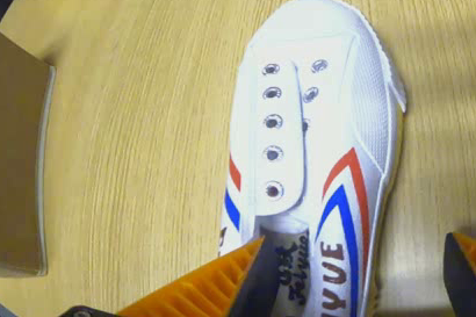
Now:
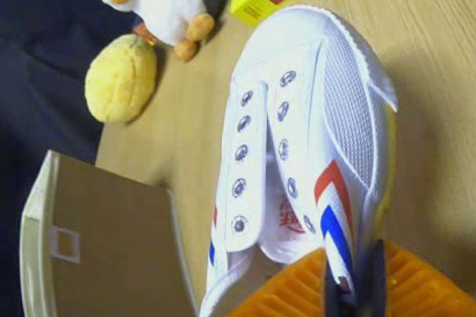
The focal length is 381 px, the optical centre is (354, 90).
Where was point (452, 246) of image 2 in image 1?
hidden
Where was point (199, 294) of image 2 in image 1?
[44, 187]
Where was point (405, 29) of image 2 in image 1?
out of view
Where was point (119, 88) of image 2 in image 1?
out of view
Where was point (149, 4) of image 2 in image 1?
out of view
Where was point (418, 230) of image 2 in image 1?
hidden
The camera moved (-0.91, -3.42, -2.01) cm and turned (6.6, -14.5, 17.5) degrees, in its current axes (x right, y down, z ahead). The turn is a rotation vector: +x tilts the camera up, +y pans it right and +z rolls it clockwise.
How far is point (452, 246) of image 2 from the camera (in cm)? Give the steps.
Match in image 1: hidden, so can't triangulate
Depth by eye: about 21.4 cm
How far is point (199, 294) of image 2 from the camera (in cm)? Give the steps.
Match in image 1: (44, 187)
Lens distortion: too large to triangulate
Depth by eye: about 31.0 cm
